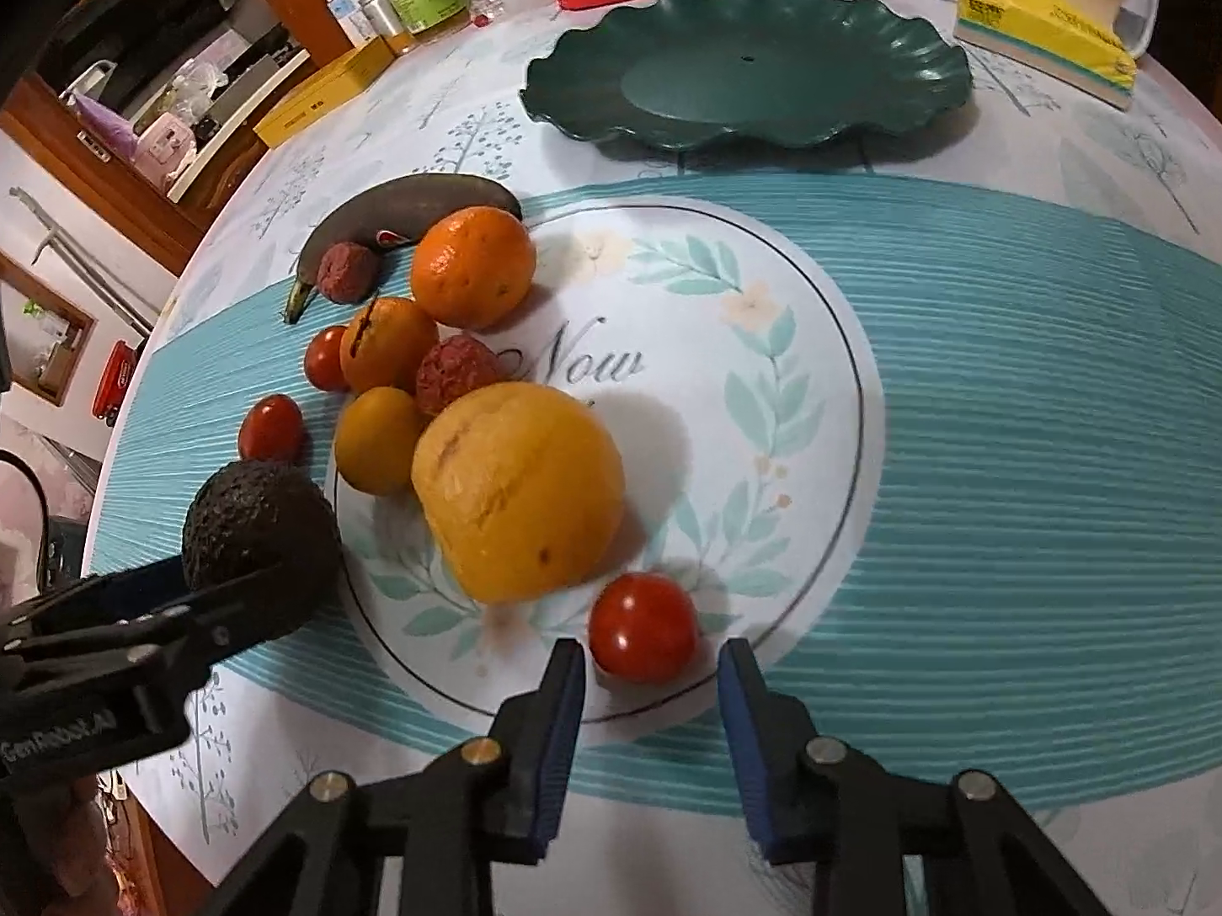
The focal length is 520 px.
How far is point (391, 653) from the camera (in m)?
0.15
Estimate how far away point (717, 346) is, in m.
0.15
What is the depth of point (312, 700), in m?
0.15
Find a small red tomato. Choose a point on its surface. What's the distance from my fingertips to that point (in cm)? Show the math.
Where the fingertips would meet: pixel (654, 659), depth ≈ 12.9 cm
Small red tomato: pixel (643, 626), depth ≈ 11.3 cm
Forward = object depth - fingertip depth = 11.3 - 12.9 = -1.6 cm
Right of the fingertips ≈ -0.3 cm
Down from the fingertips ≈ -1.2 cm
Distance = √(forward² + right² + down²) = √((-1.6)² + (-0.3)² + (-1.2)²) = 2.0 cm
